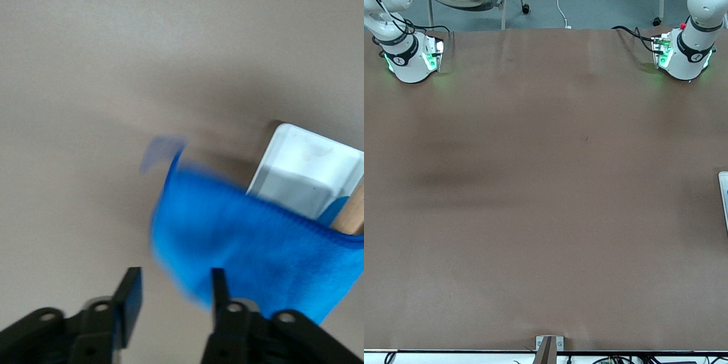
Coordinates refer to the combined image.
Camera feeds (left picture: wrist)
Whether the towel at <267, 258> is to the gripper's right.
yep
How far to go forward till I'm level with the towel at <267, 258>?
The towel at <267, 258> is 5.1 centimeters ahead.
